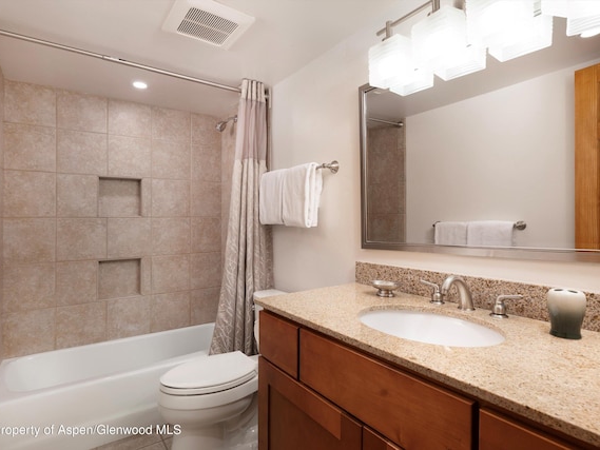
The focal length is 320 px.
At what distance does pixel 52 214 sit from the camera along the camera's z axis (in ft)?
7.34

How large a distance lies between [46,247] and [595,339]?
2935 millimetres

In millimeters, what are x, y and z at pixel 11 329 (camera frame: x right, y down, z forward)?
(-1986, 717, 2090)

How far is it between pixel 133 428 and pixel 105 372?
0.71 m

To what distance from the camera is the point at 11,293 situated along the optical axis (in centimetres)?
209

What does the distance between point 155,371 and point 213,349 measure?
367 mm

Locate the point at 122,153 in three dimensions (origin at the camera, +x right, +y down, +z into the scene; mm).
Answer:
(-1433, -579, 2494)

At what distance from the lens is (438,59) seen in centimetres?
121

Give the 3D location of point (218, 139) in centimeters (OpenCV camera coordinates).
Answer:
(-78, -82, 299)

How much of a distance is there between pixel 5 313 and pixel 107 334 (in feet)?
2.16

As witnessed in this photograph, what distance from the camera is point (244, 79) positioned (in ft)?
7.06

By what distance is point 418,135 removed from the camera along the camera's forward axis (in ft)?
4.56

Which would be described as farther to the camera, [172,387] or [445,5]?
[172,387]

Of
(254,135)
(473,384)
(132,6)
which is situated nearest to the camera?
(473,384)

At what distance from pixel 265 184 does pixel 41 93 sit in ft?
5.81

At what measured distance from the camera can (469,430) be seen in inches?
23.9

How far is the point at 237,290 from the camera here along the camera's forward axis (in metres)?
2.10

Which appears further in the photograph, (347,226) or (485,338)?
(347,226)

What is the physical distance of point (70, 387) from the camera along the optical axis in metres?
1.69

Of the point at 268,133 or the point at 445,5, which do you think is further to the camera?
the point at 268,133

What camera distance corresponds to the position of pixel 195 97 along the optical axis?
246 cm

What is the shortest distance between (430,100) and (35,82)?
2.58 m

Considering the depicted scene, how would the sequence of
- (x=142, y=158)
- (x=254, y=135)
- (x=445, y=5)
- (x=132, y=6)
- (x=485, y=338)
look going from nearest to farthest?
(x=485, y=338)
(x=445, y=5)
(x=132, y=6)
(x=254, y=135)
(x=142, y=158)
